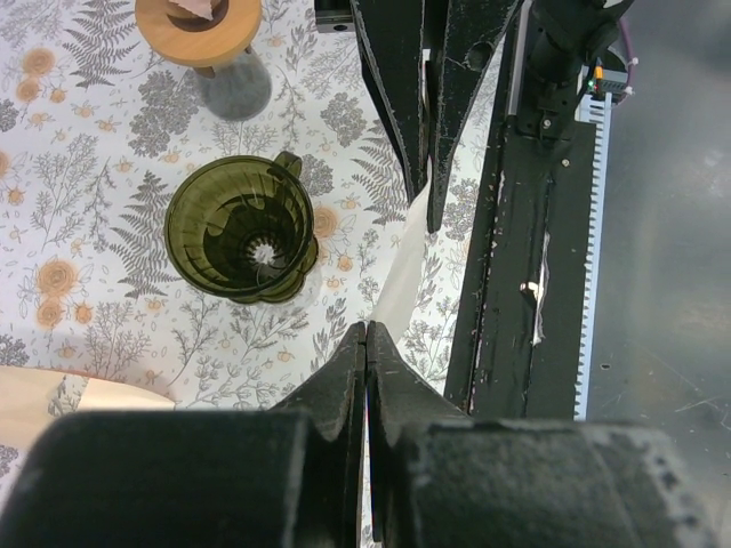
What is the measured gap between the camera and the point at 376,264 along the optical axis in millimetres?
526

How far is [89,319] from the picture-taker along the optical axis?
0.509 meters

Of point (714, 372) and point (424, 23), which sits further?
point (714, 372)

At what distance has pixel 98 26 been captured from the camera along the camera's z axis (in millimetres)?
585

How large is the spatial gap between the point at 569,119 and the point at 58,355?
0.666 metres

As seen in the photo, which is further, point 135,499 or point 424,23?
point 424,23

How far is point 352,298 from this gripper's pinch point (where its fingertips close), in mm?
369

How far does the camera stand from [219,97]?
0.533 meters

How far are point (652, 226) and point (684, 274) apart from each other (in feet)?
0.220

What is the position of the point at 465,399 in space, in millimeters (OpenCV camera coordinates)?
(104, 139, 501)

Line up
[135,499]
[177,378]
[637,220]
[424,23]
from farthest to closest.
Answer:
[637,220] > [177,378] > [424,23] > [135,499]

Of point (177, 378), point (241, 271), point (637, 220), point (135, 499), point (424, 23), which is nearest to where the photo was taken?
point (135, 499)

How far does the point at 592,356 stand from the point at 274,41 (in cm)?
55.6

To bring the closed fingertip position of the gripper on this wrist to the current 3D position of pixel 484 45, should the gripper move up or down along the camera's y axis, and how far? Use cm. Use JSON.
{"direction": "up", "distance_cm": 9.2}

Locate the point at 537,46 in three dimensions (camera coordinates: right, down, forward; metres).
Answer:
(0.201, -0.280, 0.542)

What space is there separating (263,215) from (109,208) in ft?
0.929

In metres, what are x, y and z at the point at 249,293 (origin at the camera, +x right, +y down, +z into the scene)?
(-0.083, 0.013, 0.304)

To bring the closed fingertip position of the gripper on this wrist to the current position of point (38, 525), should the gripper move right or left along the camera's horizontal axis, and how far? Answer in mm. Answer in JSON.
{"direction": "left", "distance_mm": 20}

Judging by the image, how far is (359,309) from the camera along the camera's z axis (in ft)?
1.691

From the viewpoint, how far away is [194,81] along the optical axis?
1.875 ft

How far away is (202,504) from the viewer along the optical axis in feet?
0.098

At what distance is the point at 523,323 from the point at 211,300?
359mm

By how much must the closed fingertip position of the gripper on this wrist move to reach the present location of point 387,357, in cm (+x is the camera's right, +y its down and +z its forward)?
(0.6, 0.1, -3.9)

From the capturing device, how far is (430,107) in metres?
0.161

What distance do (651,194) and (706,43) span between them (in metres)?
0.236

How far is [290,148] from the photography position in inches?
21.81
